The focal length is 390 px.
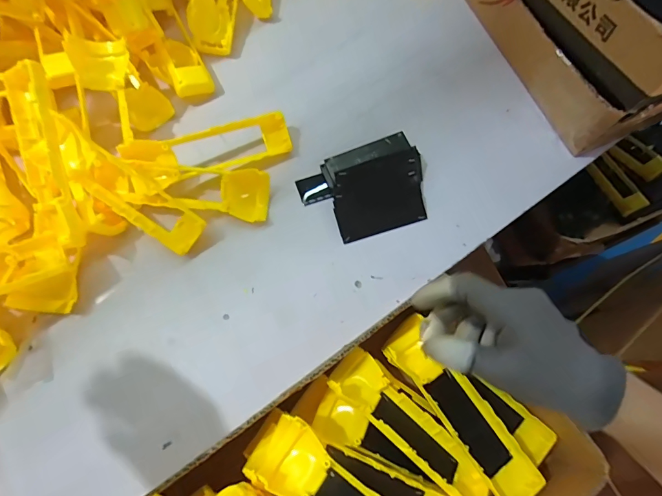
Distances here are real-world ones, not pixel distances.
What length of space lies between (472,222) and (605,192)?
367 mm

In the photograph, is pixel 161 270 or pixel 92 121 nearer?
pixel 161 270

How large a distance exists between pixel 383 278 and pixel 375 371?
9.0 cm

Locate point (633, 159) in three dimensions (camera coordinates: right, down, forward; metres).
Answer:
(0.497, -0.145, 0.642)

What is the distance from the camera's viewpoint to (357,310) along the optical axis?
383 millimetres

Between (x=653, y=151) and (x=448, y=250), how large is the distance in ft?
1.623

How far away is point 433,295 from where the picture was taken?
289mm

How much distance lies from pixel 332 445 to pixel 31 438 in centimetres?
26.8

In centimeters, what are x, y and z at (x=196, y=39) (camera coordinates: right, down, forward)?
(-15.2, -23.7, 44.4)

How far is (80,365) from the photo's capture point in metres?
0.366

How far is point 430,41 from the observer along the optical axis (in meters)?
0.478

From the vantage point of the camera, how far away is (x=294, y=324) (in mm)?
382

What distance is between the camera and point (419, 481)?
339 millimetres

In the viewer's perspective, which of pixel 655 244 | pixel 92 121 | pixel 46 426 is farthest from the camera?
pixel 655 244

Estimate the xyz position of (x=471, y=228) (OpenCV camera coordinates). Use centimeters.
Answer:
(14.7, -2.1, 41.0)

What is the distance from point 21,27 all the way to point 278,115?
0.285 meters

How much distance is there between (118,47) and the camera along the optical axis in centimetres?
38.0

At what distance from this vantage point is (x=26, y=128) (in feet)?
1.179

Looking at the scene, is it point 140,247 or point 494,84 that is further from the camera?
point 494,84

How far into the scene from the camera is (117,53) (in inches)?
15.03

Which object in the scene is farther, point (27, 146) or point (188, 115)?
point (188, 115)

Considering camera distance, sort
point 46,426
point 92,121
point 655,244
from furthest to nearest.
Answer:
point 655,244
point 92,121
point 46,426

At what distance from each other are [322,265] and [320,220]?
4.6 centimetres
